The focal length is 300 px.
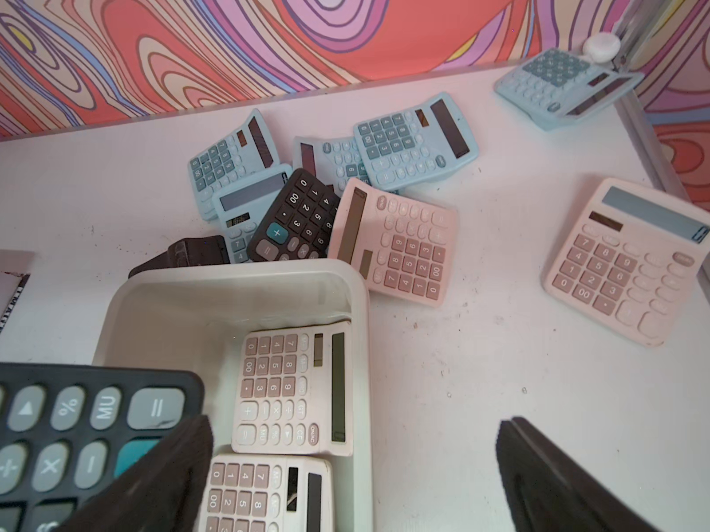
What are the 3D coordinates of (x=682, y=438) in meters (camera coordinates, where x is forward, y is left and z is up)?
(0.279, -0.314, -0.154)

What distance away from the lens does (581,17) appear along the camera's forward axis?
0.46 m

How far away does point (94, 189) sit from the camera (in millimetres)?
509

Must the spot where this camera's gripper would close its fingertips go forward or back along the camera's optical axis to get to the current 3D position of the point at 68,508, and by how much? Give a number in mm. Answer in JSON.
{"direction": "forward", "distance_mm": 44}

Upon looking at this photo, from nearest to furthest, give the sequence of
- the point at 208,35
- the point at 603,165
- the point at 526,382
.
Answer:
the point at 526,382
the point at 603,165
the point at 208,35

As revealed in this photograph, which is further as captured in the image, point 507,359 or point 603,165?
point 603,165

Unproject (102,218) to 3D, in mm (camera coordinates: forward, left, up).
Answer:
(483, 403, 71)

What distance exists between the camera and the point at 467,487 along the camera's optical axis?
0.29 metres

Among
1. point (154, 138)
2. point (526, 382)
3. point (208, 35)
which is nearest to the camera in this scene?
point (526, 382)

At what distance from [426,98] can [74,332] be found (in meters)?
0.61

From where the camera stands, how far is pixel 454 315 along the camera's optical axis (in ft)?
1.14

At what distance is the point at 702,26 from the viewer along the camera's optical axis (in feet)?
1.17

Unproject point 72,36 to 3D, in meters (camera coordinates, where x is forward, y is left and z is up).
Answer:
(0.463, 0.432, 0.328)

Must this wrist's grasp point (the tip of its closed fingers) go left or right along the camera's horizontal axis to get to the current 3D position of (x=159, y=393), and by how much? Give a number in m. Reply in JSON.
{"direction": "left", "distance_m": 0.107}

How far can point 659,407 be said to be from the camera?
29.0 centimetres

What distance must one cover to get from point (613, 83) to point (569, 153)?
0.10 meters

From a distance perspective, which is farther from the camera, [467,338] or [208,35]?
[208,35]

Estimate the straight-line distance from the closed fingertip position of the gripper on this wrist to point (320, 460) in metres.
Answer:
0.23

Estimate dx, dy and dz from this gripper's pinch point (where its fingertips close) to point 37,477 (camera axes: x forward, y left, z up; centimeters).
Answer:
(4.5, 14.9, -4.1)

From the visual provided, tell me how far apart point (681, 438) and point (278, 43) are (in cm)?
68.5

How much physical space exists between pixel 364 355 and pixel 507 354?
7.95 inches

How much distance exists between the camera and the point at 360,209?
36.2cm

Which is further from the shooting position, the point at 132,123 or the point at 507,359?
the point at 132,123

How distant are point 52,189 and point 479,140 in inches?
28.02

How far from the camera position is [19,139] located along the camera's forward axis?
23.82 inches

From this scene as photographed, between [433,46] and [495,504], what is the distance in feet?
1.94

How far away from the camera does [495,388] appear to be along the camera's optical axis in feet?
1.04
